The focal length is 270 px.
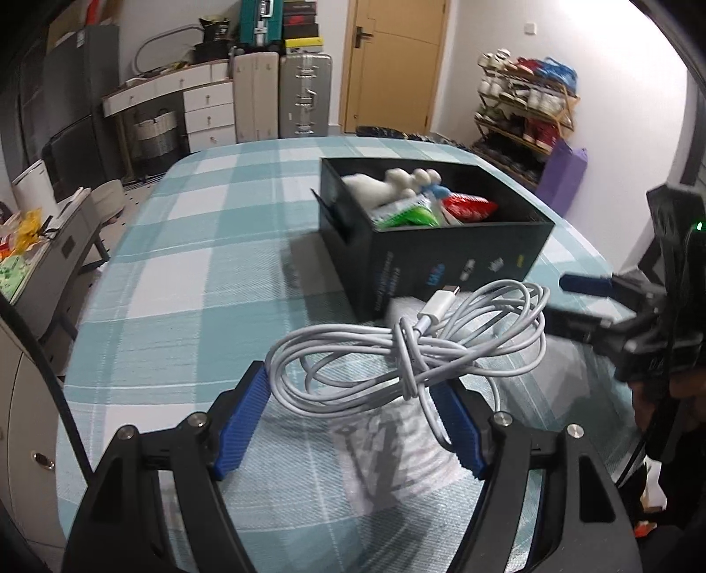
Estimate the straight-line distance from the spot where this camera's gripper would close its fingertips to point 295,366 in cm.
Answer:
4.2

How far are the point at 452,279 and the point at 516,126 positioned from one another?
1.705m

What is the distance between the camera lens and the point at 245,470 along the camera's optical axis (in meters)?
0.109

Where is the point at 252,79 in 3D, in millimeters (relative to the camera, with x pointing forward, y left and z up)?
(1238, 635, 1357)

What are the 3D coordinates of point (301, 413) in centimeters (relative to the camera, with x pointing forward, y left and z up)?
(11.1, 2.3, -5.4)

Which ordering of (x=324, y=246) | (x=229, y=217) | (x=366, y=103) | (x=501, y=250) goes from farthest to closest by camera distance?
1. (x=366, y=103)
2. (x=229, y=217)
3. (x=324, y=246)
4. (x=501, y=250)

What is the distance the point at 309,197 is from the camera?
30.6cm

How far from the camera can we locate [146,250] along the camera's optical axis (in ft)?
0.711

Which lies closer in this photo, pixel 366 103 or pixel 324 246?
pixel 324 246

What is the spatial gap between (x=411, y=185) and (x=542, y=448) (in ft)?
0.705

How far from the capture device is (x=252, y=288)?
0.196m

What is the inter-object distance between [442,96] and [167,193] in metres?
2.685

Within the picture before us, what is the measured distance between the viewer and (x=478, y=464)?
0.058 metres

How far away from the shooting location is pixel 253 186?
0.320m

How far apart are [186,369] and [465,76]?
8.758 feet

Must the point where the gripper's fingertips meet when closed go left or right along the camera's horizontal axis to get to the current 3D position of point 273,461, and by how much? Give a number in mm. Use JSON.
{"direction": "left", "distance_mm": 40}

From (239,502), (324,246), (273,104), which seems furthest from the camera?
(273,104)

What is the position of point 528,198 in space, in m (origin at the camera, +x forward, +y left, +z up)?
(0.418, -0.339, 0.182)

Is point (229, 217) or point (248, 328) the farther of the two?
point (229, 217)

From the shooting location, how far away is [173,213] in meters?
0.266

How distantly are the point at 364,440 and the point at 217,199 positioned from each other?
0.310 metres

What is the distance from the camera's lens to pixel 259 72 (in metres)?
1.216

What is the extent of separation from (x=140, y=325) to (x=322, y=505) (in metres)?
0.174

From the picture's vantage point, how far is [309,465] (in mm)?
116

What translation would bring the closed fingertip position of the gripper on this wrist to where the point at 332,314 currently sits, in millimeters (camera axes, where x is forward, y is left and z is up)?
(56, 13, 20)

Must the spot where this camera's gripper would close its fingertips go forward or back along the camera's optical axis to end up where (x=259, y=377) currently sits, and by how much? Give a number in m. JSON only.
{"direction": "back", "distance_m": 0.030}

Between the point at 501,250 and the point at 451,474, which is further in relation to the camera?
the point at 501,250
